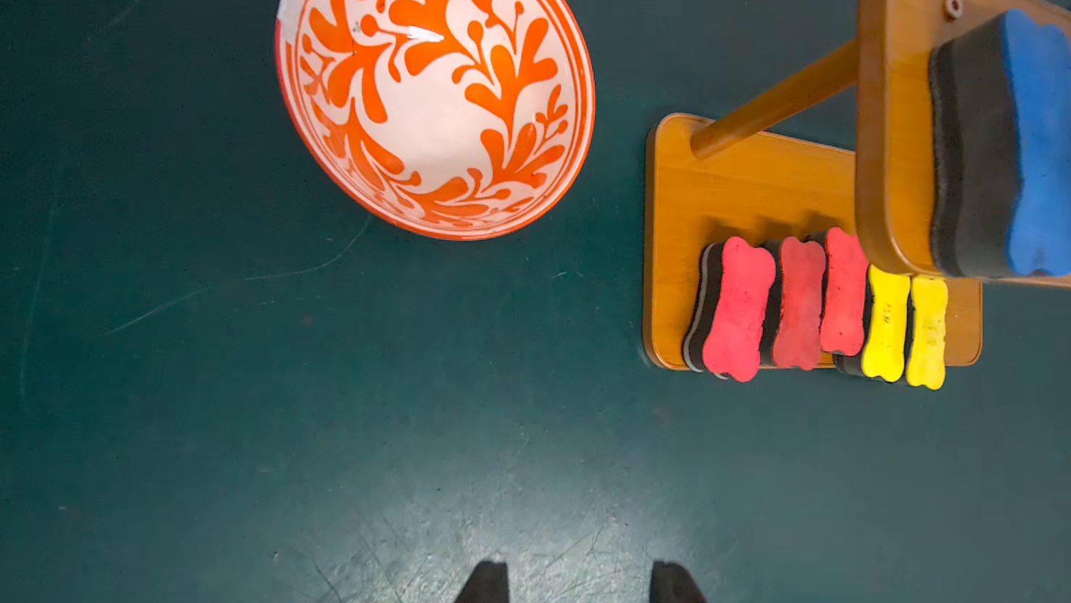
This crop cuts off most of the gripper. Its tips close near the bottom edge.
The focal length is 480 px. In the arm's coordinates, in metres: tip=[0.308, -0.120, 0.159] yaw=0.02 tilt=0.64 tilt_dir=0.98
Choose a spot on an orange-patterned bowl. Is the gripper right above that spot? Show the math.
Orange-patterned bowl: at (432, 54)
Where the gripper would land: (459, 442)
Offset right in the picture ~ -0.016 m
Offset up in the picture ~ 0.164 m
Picture right, in the arm's axes = (cos(yaw), sin(yaw)) = (cos(0.02), sin(0.02)) = (1.000, 0.020)
Picture up, in the arm's axes = (-sin(yaw), cos(yaw)) = (-0.020, 1.000)
Move = offset right * picture right + offset up * picture up = -0.016 * (1.000, 0.020) + 0.164 * (-0.020, 1.000) = (-0.019, 0.164) m
Goal = tip + move = (0.308, -0.120) + (-0.019, 0.164) = (0.289, 0.044) m
Length of the move = sqrt((-0.019)**2 + 0.164**2) = 0.165 m
Lined up (within 0.02 m)? 0.165 >= 0.02, so no
